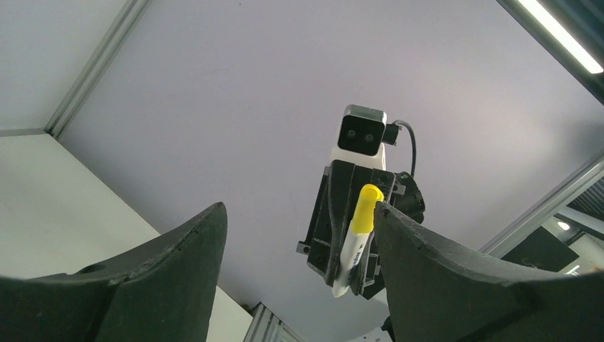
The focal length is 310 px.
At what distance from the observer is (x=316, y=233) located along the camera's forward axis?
278 millimetres

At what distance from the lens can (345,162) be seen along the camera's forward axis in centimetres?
28.7

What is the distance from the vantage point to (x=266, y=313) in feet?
2.752

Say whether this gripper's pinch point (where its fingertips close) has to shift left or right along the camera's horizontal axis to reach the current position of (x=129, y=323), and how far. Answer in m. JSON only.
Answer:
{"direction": "left", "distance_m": 0.036}

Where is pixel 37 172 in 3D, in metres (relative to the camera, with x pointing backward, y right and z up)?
(-0.664, -0.583, 0.001)

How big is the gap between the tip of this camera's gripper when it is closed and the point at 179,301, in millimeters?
72

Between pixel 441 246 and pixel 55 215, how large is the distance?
2.491 ft

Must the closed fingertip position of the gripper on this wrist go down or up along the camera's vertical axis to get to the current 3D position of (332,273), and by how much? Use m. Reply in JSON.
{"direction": "down", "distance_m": 0.050}

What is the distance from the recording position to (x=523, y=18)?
2.117 ft

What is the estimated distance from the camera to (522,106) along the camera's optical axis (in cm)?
68.9

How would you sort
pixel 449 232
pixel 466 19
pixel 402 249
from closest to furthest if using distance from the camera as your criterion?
pixel 402 249 < pixel 466 19 < pixel 449 232

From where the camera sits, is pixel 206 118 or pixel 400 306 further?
pixel 206 118

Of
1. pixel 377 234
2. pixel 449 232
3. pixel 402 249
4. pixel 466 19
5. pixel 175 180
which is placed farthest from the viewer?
pixel 175 180

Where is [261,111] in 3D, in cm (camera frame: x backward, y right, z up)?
(-76.0, -10.6, 15.1)

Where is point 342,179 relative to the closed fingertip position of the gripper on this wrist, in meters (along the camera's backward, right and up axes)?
(-0.129, 0.037, 0.011)

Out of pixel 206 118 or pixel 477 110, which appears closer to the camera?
pixel 477 110

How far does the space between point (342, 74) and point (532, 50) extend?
16.37 inches

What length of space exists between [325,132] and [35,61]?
25.29 inches

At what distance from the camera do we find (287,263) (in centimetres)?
83.2

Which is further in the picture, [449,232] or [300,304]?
[300,304]

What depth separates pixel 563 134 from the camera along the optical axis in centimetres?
69.1

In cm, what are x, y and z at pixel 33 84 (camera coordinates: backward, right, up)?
(-67.0, -59.8, 19.4)

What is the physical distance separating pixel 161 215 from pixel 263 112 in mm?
403

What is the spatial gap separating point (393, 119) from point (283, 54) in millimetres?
305

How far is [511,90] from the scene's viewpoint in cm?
68.6

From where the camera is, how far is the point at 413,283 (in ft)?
0.311

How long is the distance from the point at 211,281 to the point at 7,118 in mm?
856
